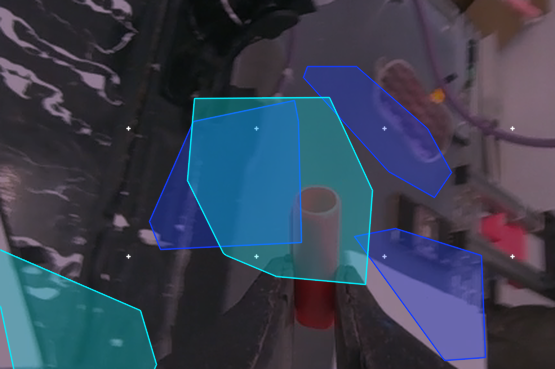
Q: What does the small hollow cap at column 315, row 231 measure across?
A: around 12 millimeters
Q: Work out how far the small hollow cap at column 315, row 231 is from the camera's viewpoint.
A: around 128 millimeters
